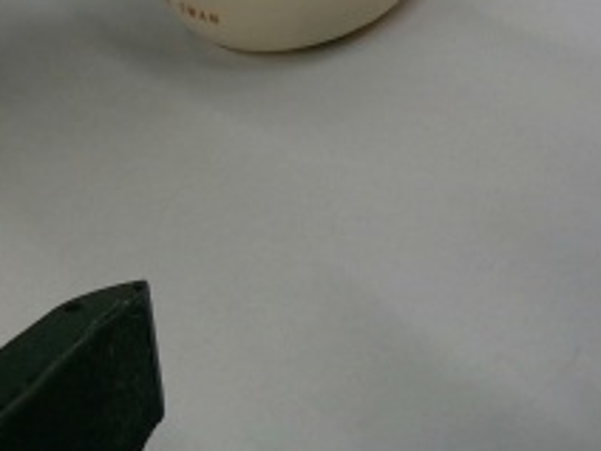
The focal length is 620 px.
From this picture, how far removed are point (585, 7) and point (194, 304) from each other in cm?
15.9

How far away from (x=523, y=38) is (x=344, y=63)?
60mm

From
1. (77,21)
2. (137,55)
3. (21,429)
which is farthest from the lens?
(77,21)

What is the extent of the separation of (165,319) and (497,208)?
0.09 m

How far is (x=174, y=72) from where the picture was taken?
23.4cm

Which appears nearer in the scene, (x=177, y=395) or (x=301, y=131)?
(x=177, y=395)

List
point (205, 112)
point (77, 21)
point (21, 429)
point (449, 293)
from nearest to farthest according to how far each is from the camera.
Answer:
point (21, 429) → point (449, 293) → point (205, 112) → point (77, 21)

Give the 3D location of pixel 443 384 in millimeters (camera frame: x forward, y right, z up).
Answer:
(132, 32, -35)

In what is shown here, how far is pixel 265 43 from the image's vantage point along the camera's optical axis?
0.21 metres

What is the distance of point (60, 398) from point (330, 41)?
0.18m

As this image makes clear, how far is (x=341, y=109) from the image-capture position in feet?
0.65

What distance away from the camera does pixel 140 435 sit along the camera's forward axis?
0.09 metres

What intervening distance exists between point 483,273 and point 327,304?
3.9 centimetres

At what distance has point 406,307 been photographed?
5.76 inches

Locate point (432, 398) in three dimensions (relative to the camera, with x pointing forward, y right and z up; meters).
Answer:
(0.130, 0.029, -0.038)

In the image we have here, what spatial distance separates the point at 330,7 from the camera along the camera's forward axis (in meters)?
0.20

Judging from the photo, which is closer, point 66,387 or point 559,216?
point 66,387

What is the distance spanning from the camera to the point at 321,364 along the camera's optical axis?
143mm

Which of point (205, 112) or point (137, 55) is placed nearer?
point (205, 112)

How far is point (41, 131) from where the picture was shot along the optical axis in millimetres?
231

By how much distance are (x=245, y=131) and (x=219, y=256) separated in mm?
49

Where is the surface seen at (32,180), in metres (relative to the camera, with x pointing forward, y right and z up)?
(0.215, -0.085, 0.014)

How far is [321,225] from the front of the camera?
0.557 ft
